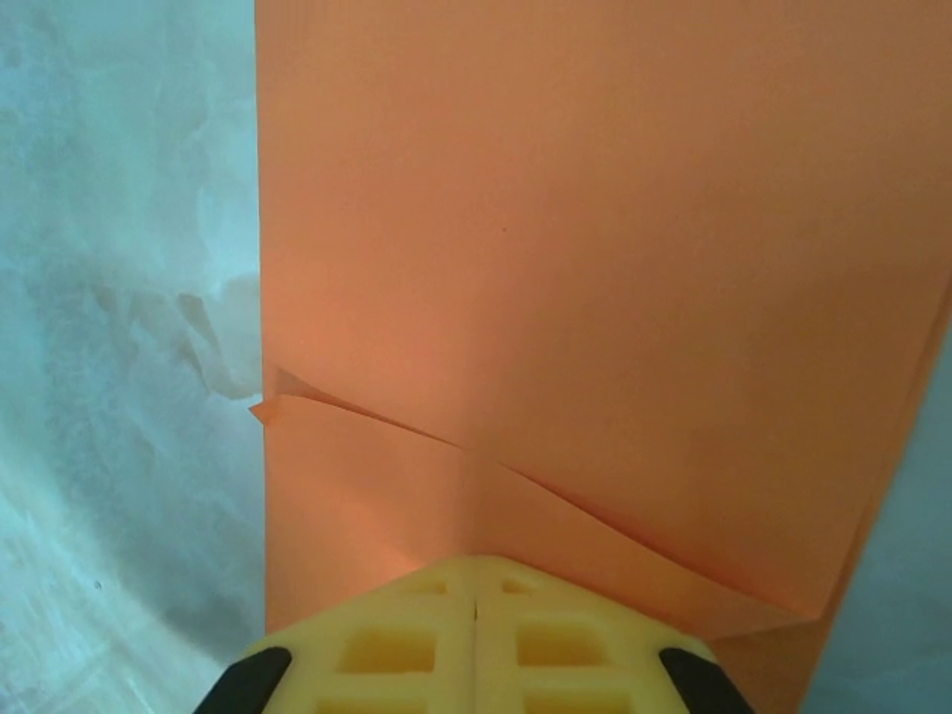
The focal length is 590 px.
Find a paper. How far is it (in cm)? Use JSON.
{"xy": [595, 223], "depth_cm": 7.0}
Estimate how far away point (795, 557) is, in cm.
6.6
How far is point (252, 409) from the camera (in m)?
0.12
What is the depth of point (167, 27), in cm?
10.4
